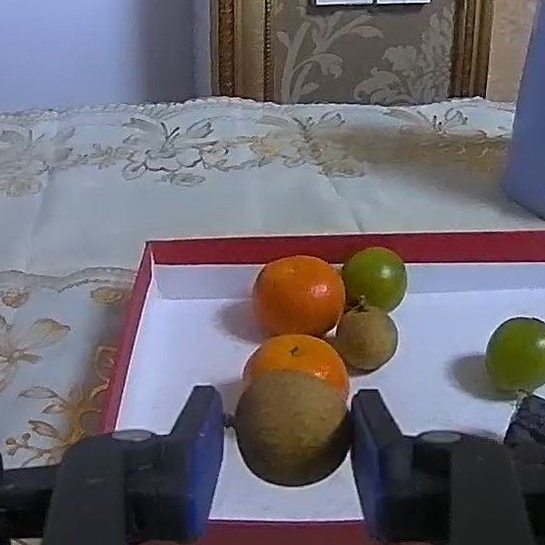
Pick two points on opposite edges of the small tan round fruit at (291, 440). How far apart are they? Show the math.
Real span ≈ 2.3 cm
Edge pixels: (291, 370), (291, 485)
Span in the image = 485 − 370 = 115 px
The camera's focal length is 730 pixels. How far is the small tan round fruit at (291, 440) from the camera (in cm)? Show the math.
Depth = focal length × real span ÷ span in the image = 730 × 2.3 ÷ 115 = 14.6 cm
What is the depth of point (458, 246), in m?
0.391
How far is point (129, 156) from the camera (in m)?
0.569
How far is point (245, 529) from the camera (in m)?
0.218
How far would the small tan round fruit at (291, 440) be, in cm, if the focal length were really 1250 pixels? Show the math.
Depth = focal length × real span ÷ span in the image = 1250 × 2.3 ÷ 115 = 25.0 cm
